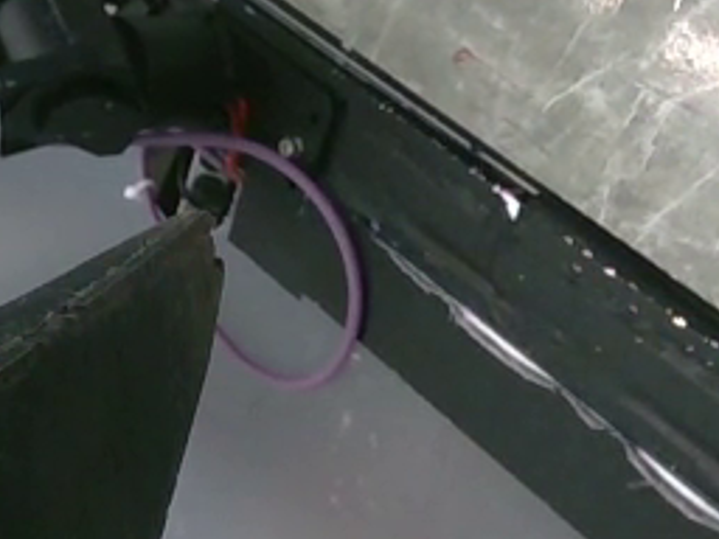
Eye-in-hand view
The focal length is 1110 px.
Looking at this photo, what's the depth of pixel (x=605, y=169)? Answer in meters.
0.473
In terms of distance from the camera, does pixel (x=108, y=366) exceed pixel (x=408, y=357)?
No.
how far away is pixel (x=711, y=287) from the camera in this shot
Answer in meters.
0.446
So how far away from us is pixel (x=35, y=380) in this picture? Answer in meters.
0.103
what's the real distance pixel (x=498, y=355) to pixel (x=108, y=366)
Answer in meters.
0.417
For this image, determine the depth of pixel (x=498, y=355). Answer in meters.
0.525
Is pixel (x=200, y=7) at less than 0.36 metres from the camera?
No.
